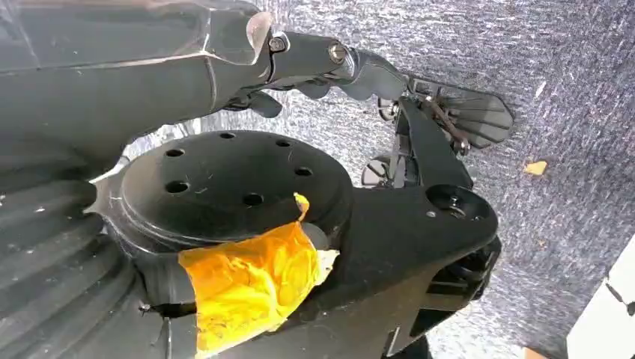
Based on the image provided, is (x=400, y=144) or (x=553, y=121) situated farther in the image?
(x=553, y=121)

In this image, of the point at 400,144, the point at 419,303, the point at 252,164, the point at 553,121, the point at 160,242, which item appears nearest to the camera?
the point at 160,242

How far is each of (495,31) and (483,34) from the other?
0.050ft

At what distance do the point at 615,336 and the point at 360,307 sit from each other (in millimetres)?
484

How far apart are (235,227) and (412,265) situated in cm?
9.5

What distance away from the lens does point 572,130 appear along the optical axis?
17.20 inches

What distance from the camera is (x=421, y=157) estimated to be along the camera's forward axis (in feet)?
0.954

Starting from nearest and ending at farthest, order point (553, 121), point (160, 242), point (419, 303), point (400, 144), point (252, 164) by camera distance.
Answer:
1. point (160, 242)
2. point (252, 164)
3. point (419, 303)
4. point (400, 144)
5. point (553, 121)

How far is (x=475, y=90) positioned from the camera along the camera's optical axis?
0.481m

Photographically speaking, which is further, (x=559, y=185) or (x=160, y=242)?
(x=559, y=185)

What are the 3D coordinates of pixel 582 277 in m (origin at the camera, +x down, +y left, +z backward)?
(0.145, -0.405, -0.502)

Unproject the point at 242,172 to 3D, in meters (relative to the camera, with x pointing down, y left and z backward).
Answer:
(-0.005, 0.035, -0.137)

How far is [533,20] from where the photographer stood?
415 millimetres

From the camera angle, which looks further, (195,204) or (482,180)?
(482,180)

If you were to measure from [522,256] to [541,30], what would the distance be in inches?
13.82

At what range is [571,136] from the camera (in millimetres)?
440

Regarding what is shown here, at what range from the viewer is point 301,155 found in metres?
0.158

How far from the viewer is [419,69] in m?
0.513

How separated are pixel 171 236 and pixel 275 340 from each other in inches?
2.41

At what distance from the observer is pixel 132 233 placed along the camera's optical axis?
4.48 inches

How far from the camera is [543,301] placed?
0.550 metres

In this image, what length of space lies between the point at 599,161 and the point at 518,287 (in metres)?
0.252

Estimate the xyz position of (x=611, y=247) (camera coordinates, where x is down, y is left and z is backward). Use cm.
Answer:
(9.1, -41.7, -46.5)
